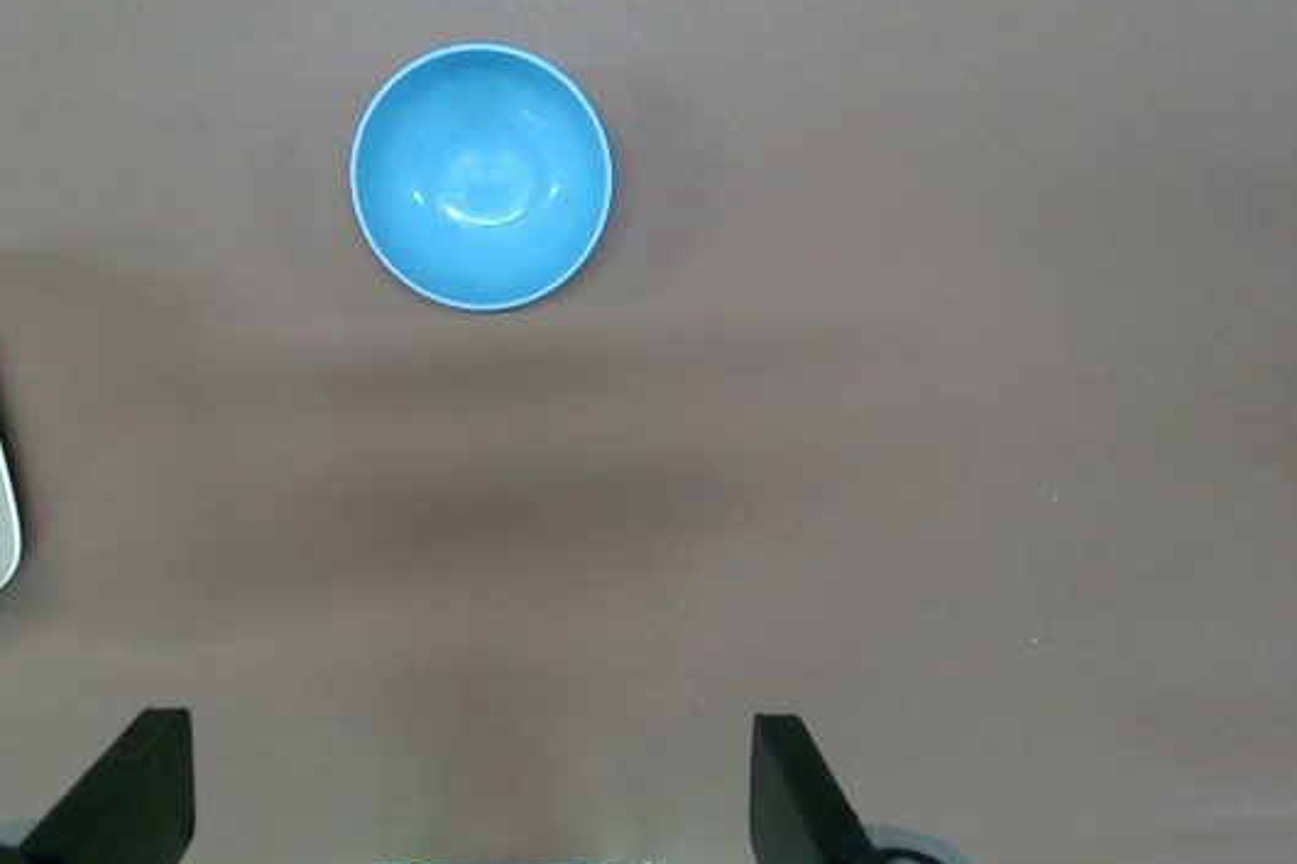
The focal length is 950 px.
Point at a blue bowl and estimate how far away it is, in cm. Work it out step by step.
Pixel: (483, 179)
Edge pixels: (388, 83), (575, 270)
Size in the image = √((575 - 388)² + (270 - 83)²) = 264 px
Real size ≈ 13.7 cm
Distance from the camera = focal length × real size / size in the image = 950 × 13.7 / 264 = 49.3 cm
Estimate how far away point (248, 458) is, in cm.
58.5
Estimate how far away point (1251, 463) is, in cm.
58.5
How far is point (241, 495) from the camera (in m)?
0.591
